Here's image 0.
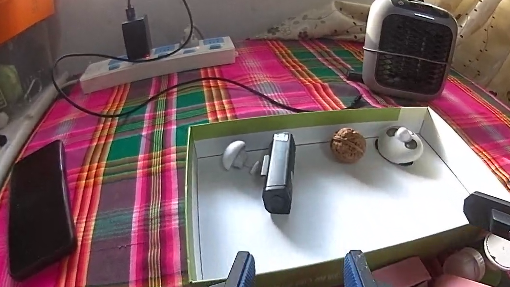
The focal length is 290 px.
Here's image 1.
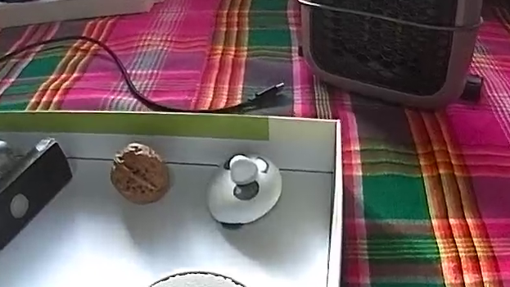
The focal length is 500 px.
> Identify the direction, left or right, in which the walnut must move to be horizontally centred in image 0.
left
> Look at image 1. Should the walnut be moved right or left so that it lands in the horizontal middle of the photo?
right
